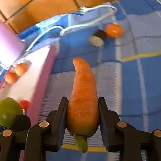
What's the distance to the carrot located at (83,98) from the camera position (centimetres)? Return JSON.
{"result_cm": 10.6}

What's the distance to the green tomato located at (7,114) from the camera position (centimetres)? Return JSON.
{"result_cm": 10.2}

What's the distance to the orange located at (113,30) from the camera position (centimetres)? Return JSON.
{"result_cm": 26.9}

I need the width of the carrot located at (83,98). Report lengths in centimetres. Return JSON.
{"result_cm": 2.6}

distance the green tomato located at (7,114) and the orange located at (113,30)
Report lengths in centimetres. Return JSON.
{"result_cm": 25.7}

